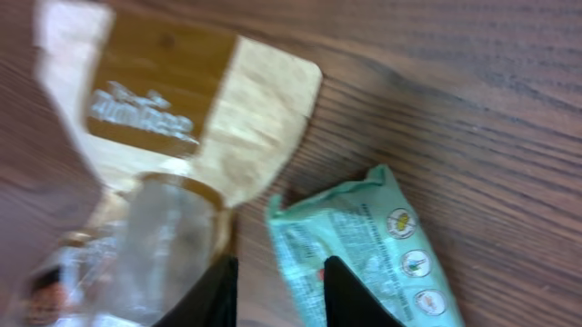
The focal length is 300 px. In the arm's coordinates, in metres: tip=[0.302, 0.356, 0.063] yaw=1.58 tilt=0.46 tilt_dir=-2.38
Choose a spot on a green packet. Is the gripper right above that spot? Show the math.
Green packet: at (364, 245)
Spot straight below the gripper: (317, 230)
Gap right in the picture ≈ 0.021 m
Gap up in the picture ≈ -0.005 m
Picture right, in the arm's axes = (cos(yaw), sin(yaw)) = (cos(1.58), sin(1.58)) = (-0.009, 1.000)
Picture up, in the arm's axes = (-sin(yaw), cos(yaw)) = (-1.000, -0.009)
Move = gap right × picture right + gap up × picture up = 0.021 × (-0.009, 1.000) + (-0.005) × (-1.000, -0.009) = (0.005, 0.021) m
Target = tip + move = (0.302, 0.356) + (0.005, 0.021) = (0.307, 0.377) m
Length of the move = √(0.005² + 0.021²) = 0.022 m
Lined up (within 0.02 m)? 0.022 ≥ 0.02, so no
